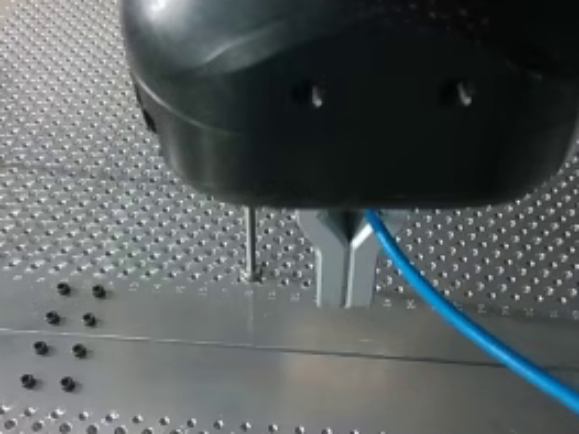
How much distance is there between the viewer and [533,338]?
54.9 centimetres

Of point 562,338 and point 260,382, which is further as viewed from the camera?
point 562,338

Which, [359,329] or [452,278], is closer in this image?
[359,329]

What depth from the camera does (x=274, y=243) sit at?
0.62 meters

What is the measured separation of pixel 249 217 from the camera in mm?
547

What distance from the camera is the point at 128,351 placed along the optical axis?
53.1cm

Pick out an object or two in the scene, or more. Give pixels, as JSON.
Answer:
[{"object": "blue cable", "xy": [503, 355]}]

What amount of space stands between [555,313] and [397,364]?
0.15 metres

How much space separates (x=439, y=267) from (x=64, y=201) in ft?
1.18

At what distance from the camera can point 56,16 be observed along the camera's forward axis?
2.927ft

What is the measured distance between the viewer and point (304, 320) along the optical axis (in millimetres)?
556

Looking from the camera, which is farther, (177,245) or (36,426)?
(177,245)

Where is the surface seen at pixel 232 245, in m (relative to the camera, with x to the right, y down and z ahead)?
(-0.053, 0.026, 0.615)

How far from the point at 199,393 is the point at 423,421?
17.0 centimetres

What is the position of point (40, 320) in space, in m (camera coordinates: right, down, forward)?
(-0.205, 0.085, 0.551)

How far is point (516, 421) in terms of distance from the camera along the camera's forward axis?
1.625 ft

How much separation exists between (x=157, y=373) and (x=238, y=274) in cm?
11.8

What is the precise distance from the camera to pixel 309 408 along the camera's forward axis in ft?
1.64
